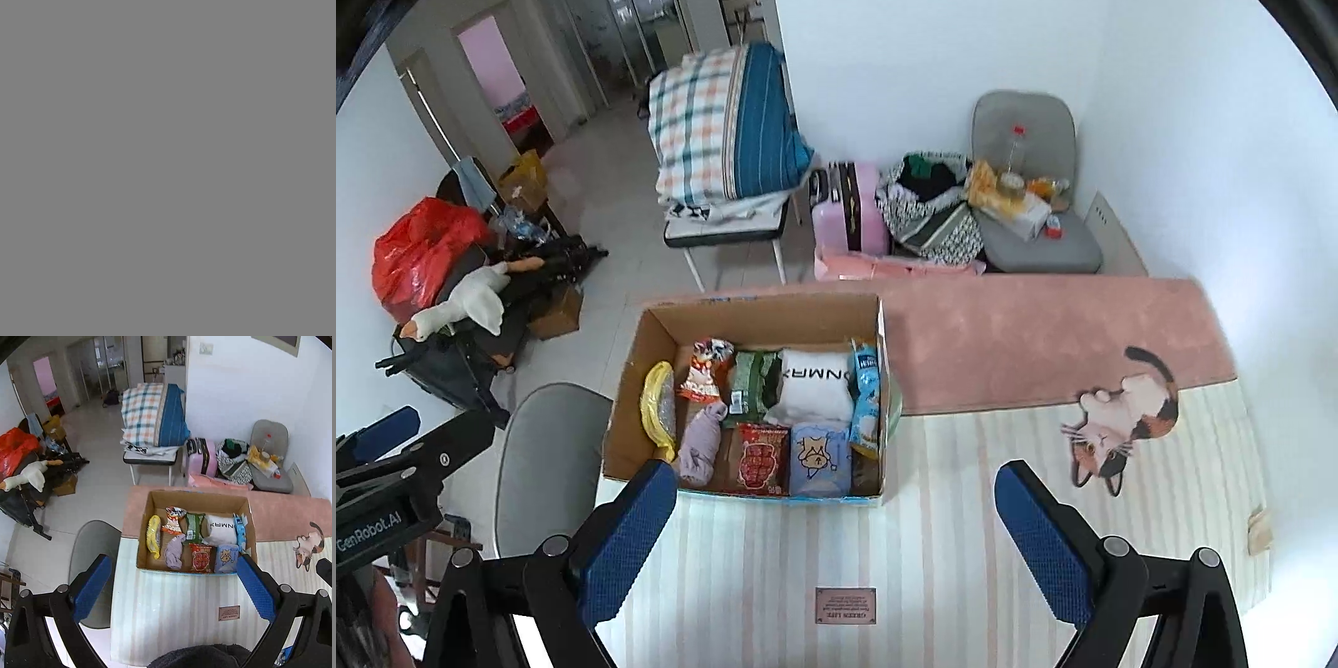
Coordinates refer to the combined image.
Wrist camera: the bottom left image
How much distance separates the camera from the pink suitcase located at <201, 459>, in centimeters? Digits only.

109.7

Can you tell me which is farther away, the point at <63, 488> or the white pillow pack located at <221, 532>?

point at <63, 488>

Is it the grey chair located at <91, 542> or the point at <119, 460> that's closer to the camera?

grey chair located at <91, 542>

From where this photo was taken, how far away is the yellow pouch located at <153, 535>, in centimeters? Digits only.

46.3

